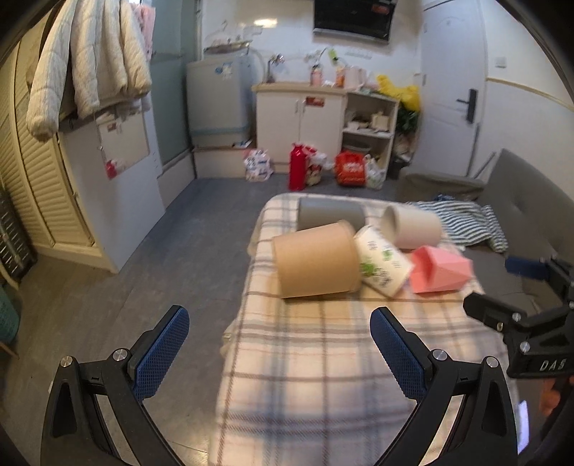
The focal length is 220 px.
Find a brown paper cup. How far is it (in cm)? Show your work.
Location: (315, 261)
Edges: (277, 267), (357, 254)
Span in pixels = √((357 - 277)² + (267 - 254)²) = 81 px
Real span ≈ 8.6 cm
Depth = focal length · real span / span in pixels = 220 · 8.6 / 81 = 23.4 cm
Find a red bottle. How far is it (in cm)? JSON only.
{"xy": [297, 162], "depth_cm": 151.1}
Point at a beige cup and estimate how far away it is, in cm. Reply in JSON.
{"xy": [409, 227], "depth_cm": 29.6}
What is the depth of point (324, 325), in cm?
23.7
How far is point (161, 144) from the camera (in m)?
1.315
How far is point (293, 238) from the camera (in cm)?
24.1
